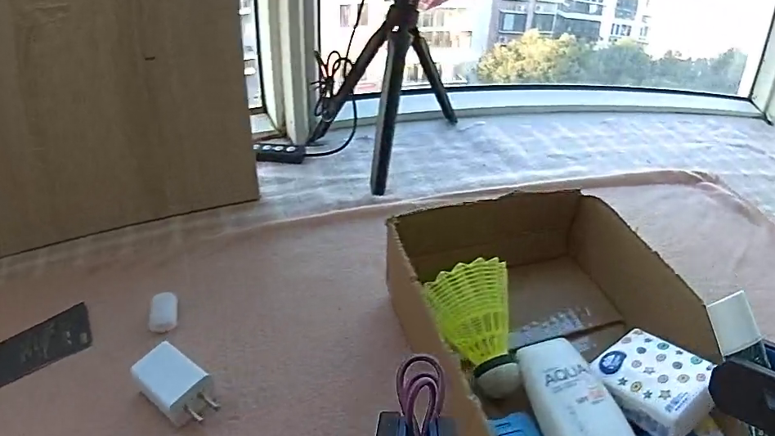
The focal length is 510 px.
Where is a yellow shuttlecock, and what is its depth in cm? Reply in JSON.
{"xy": [476, 311], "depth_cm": 33.8}
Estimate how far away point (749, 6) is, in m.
0.74
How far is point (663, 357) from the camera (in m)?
0.31
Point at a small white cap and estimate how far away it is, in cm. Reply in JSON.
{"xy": [163, 311], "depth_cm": 37.9}
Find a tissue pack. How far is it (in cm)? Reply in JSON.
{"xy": [656, 384], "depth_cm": 29.6}
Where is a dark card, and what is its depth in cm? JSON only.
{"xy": [42, 345], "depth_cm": 35.0}
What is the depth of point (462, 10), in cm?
63.9
